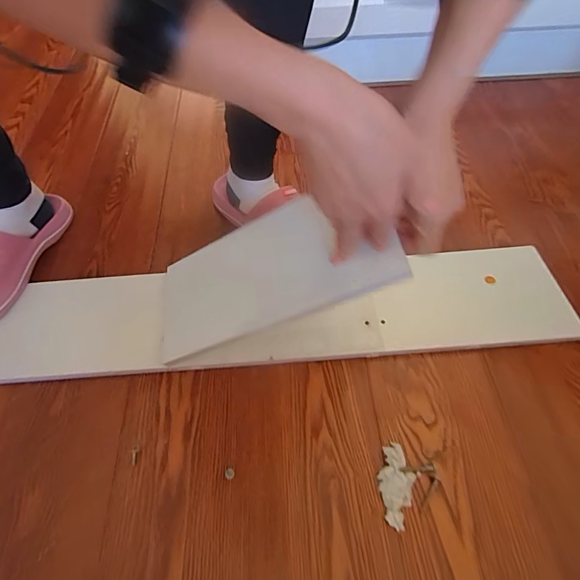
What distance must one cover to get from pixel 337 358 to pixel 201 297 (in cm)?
18.8

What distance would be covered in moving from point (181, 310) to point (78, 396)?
0.161 meters

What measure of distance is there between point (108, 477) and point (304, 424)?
0.223 m

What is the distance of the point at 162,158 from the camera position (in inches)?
26.46

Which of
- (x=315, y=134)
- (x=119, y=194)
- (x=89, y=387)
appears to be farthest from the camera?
(x=119, y=194)

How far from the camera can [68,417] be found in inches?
16.40

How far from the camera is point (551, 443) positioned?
0.435m

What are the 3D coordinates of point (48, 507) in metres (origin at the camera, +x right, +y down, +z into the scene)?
(-0.254, 0.229, 0.368)

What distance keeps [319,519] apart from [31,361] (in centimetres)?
39.2

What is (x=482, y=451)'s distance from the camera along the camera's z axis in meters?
0.423

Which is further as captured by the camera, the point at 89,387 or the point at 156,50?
the point at 89,387

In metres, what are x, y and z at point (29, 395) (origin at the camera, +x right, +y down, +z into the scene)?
(-0.320, 0.129, 0.426)

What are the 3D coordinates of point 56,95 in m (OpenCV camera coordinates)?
(-0.495, -0.410, 0.737)

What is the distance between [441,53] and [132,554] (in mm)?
498

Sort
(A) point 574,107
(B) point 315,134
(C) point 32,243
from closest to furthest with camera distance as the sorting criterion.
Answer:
(B) point 315,134 < (C) point 32,243 < (A) point 574,107

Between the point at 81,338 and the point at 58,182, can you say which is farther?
the point at 58,182

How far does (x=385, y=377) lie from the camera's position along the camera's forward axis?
0.464 meters

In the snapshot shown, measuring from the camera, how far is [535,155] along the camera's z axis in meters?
0.687

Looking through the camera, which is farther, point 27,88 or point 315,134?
point 27,88

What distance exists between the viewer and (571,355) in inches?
19.07

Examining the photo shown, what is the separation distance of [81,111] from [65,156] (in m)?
0.140

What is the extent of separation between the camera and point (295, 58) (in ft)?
0.667

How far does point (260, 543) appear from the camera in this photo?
363 millimetres
